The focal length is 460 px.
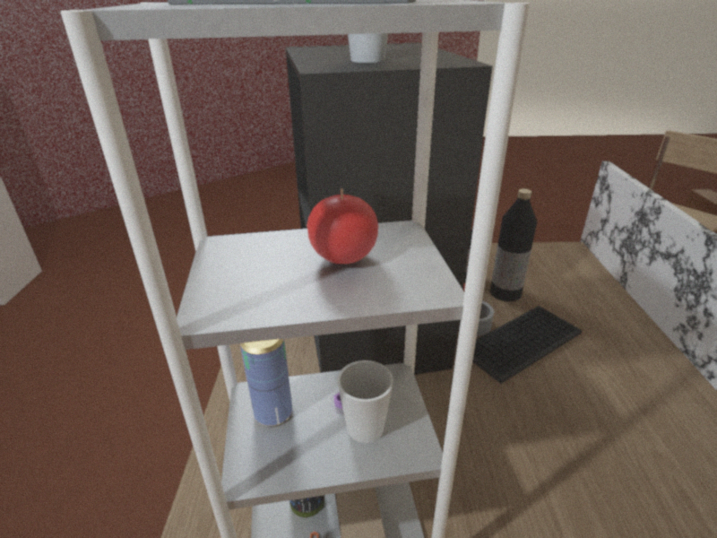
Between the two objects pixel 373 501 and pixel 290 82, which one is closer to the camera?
pixel 373 501

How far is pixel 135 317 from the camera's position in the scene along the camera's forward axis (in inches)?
99.40

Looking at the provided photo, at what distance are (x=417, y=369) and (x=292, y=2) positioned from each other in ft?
2.751

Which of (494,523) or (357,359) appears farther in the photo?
(357,359)

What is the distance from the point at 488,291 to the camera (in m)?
1.320

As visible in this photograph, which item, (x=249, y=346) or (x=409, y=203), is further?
(x=409, y=203)

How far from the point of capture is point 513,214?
1.165 meters

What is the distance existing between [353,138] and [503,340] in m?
0.648

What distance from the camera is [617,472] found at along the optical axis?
827mm

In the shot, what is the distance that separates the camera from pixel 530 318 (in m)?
1.189

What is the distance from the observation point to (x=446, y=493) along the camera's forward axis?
0.564 meters

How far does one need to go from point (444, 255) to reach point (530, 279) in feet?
1.981

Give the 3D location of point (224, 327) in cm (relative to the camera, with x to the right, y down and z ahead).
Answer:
(-11.7, 5.1, 39.9)

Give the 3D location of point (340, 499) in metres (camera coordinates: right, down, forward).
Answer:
(-0.029, 0.362, 0.717)

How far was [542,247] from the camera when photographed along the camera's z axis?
1544mm

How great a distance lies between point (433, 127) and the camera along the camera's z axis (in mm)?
750

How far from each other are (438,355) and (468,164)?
43.9 cm
